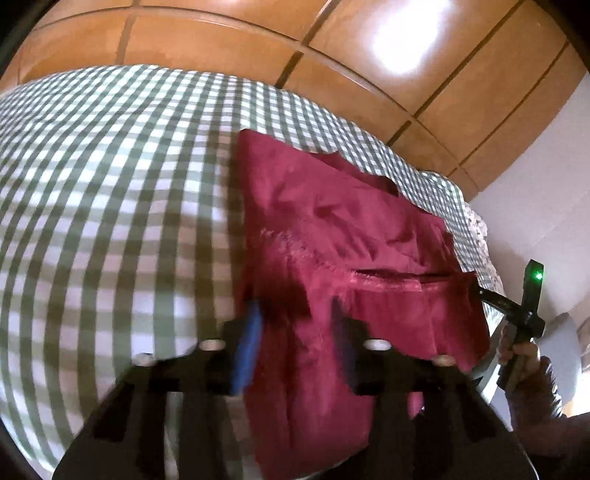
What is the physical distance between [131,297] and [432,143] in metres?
0.861

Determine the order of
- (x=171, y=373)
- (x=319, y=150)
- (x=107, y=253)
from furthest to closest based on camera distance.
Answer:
(x=319, y=150), (x=107, y=253), (x=171, y=373)

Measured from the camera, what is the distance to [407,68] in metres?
0.377

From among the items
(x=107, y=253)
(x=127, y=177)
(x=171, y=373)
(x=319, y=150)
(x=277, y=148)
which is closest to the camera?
(x=171, y=373)

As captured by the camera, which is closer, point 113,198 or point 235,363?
point 235,363

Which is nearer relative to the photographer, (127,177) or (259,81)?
(127,177)

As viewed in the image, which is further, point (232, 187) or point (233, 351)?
point (232, 187)

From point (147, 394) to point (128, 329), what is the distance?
3.63 inches

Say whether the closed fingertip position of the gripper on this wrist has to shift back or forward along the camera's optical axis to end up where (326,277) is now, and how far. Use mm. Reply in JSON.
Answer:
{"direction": "forward", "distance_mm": 79}

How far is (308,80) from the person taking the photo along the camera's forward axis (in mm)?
396

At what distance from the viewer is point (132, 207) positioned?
0.531ft

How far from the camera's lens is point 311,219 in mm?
226

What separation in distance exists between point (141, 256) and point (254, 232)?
0.314 ft

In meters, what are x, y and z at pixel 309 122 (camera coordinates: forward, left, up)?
(0.379, -0.027, 0.238)

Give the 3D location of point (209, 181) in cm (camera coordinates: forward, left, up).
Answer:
(21.5, 8.7, 7.0)

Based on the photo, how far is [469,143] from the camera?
60.7cm

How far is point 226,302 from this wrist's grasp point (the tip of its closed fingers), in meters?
0.063

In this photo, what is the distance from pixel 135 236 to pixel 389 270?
10.51 inches

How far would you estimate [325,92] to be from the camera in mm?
430

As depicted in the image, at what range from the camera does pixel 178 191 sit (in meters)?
0.193

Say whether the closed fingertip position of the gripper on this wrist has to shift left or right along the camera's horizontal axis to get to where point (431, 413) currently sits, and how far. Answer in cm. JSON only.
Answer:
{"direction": "right", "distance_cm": 4.6}

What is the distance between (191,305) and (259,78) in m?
0.458

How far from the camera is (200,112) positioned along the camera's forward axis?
26.2cm

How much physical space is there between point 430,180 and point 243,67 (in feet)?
2.247

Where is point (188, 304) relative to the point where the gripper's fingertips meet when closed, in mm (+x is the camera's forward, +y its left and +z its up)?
(20, 76, -4)

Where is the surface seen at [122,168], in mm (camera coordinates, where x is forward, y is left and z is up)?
(173, 173, 83)

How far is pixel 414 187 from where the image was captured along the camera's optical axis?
527 mm
